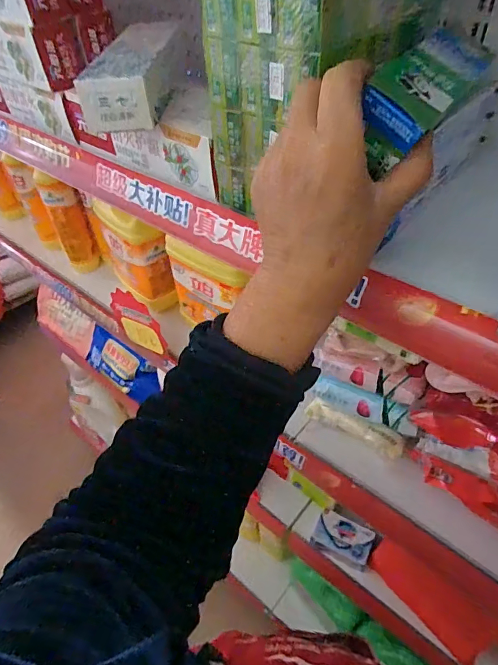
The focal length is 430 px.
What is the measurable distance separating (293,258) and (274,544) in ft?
3.41

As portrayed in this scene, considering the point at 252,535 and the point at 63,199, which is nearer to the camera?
the point at 63,199

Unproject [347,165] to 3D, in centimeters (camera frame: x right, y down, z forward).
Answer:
(4.9, -8.3, 21.3)

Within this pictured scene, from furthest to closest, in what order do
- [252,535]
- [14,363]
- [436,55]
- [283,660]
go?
[14,363] > [252,535] > [283,660] > [436,55]

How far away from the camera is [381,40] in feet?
0.99

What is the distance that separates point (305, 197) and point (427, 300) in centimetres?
12.5

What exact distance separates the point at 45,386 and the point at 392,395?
1756mm

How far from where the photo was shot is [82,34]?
472 mm

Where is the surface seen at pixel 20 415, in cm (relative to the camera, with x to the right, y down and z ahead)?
(-97.3, 35.2, 182.4)

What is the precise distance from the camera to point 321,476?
53.9 cm

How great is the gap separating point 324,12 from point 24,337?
6.298 feet

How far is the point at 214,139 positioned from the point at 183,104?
0.13 meters

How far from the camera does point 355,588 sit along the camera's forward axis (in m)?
0.74

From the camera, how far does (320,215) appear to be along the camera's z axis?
0.23 meters

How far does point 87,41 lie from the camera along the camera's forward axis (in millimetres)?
480

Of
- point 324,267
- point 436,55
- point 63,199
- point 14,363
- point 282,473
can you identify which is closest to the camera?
point 324,267

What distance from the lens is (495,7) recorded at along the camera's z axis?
1.341ft

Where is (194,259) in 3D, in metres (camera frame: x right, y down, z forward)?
(-0.075, -0.100, 0.588)

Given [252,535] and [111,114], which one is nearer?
[111,114]

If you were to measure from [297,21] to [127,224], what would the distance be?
1.364 feet

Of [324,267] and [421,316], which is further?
[421,316]

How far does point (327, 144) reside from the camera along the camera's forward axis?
8.29 inches

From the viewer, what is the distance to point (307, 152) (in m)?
0.22
